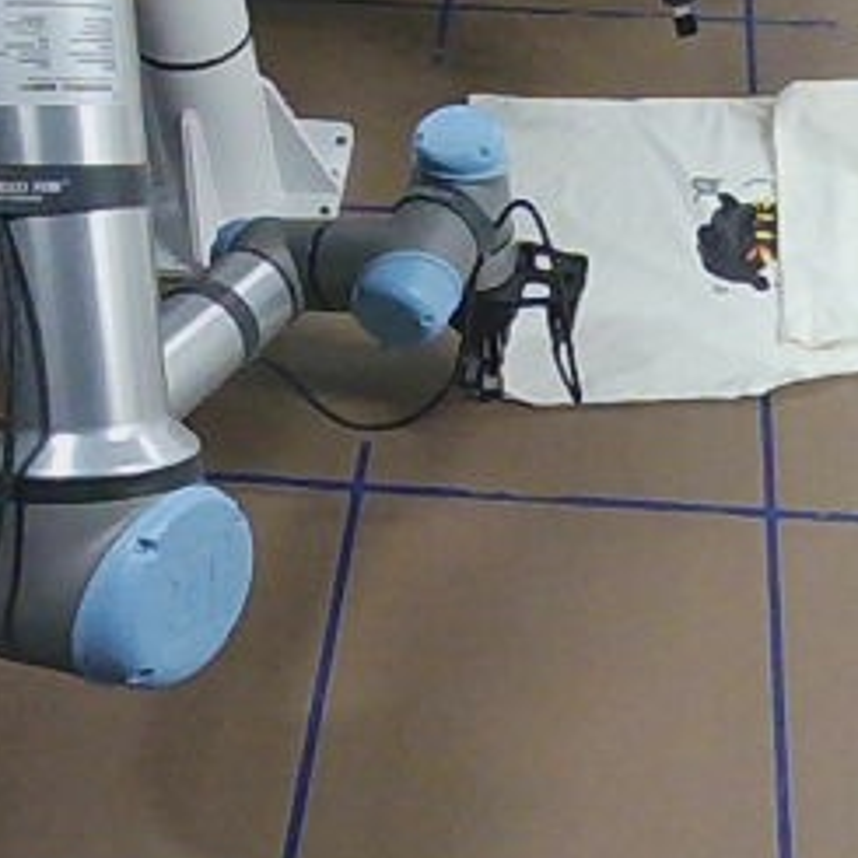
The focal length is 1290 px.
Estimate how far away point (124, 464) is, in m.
0.681
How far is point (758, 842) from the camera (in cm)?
104.8
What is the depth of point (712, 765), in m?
1.086
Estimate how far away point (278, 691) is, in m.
1.125
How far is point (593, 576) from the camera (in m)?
1.195
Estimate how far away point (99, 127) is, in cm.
64.8
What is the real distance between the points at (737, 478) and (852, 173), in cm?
47.4
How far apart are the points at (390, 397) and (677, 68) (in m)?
0.640
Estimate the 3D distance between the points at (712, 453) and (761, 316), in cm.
19.4
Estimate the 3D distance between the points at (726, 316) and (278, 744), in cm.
65.0
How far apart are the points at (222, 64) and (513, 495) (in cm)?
52.3
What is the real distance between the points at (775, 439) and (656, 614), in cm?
24.2
